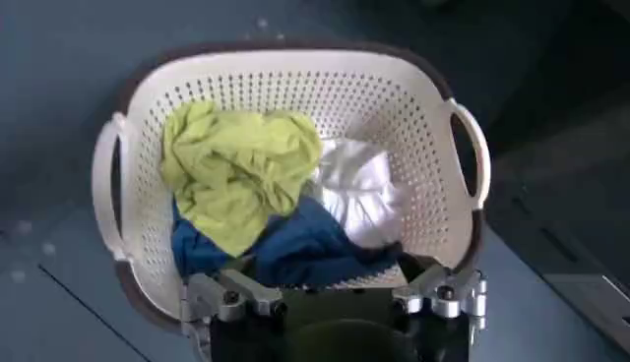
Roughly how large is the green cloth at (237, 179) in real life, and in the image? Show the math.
Physical span ≈ 19.5 cm
Edges: (228, 253), (246, 112)
Span in pixels = sqrt((246 - 228)^2 + (253 - 112)^2) = 142 px
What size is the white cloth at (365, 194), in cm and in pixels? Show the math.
Physical span ≈ 15.0 cm
Edges: (311, 179), (406, 206)
Span in pixels = sqrt((406 - 311)^2 + (206 - 179)^2) = 99 px
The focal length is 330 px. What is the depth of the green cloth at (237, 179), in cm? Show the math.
Distance = focal length * physical span / span in pixels = 330 * 19.5 / 142 = 45.3 cm
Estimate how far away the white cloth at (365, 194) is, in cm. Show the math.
Distance = focal length * physical span / span in pixels = 330 * 15.0 / 99 = 50.0 cm
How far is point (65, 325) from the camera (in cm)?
47.7
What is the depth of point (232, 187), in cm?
44.8
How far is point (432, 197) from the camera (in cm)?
44.0
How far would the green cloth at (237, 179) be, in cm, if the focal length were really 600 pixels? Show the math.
Distance = focal length * physical span / span in pixels = 600 * 19.5 / 142 = 82.4 cm
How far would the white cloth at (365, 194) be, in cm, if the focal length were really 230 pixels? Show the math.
Distance = focal length * physical span / span in pixels = 230 * 15.0 / 99 = 34.8 cm
